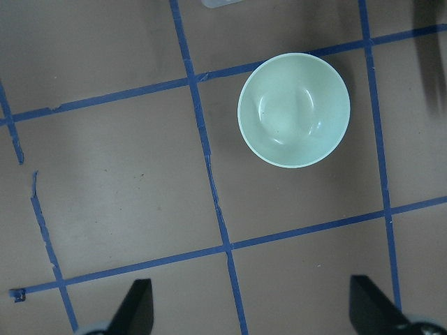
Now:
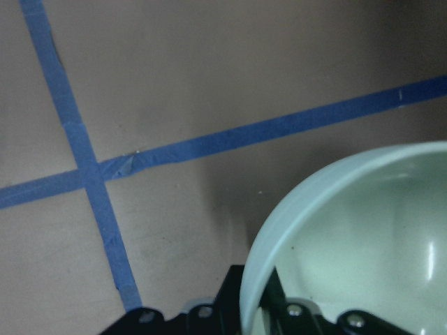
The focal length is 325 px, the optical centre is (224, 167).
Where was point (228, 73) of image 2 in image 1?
[245, 42]
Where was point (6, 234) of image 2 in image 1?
[157, 102]
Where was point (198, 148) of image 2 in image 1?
[232, 71]
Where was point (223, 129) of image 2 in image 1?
[242, 64]
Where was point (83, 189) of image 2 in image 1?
[188, 85]
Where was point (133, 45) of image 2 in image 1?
[211, 31]
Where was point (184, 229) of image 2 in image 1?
[225, 103]
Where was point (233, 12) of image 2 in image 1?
[247, 20]
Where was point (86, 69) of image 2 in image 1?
[194, 39]
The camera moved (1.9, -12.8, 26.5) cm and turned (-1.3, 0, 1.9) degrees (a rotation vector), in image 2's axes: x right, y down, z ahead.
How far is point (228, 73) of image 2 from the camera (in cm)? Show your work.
Same point in image 1: (245, 42)
Lens distortion: small
With the camera's turn undone = (245, 42) rotated by (1.3, 0, -1.9) degrees = (241, 33)
Parallax in y = 33 − 73 = -40 px
Pixels from centre = 33 − 167 = -134 px
Depth = (focal length × move down − pixels from centre × move ahead) ÷ parallax = (325 × (-12.8) − (-134) × 26.5) ÷ (-40) = (-4160 − (-3551)) ÷ (-40) = -609 ÷ (-40) = 15.2 cm
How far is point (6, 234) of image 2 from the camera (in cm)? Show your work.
Same point in image 1: (157, 102)
Lens distortion: small
With the camera's turn undone = (157, 102) rotated by (1.3, 0, -1.9) degrees = (154, 97)
Parallax in x = 154 − 6 = 148 px
Pixels from centre = 154 − 224 = -70 px
Depth = (focal length × move right − pixels from centre × move ahead) ÷ parallax = (325 × 1.9 − (-70) × 26.5) ÷ 148 = (617.5 − (-1855)) ÷ 148 = 2472.5 ÷ 148 = 16.7 cm
